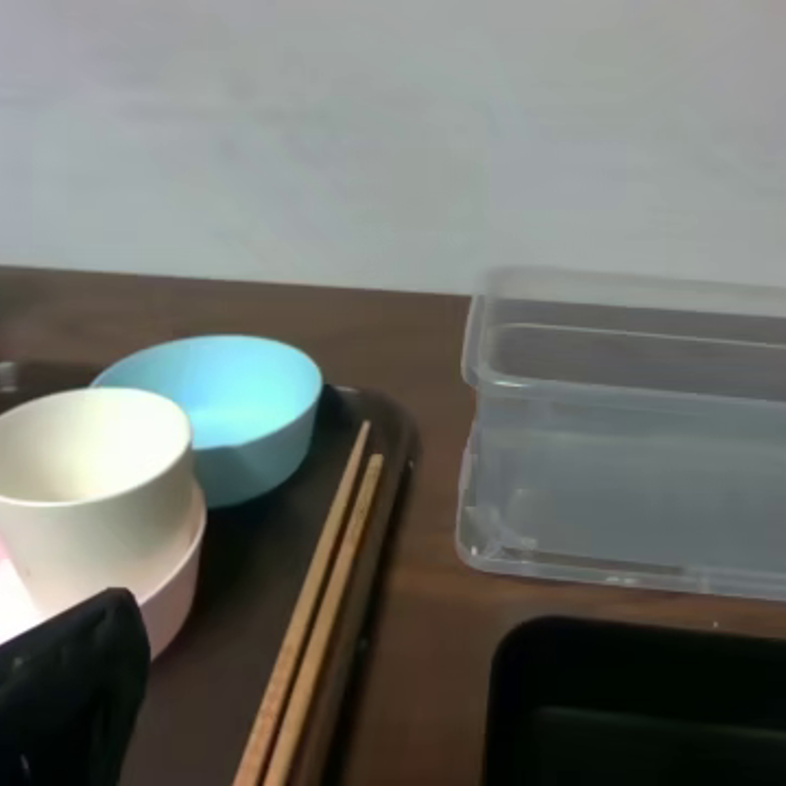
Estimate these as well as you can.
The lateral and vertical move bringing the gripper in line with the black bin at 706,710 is 8.4 cm to the right and 15.0 cm down.
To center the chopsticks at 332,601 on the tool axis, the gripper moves 6.5 cm to the left and 13.8 cm down.
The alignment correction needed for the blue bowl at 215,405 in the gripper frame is 16.1 cm to the left and 11.3 cm down.
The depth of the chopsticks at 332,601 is 30.5 cm.
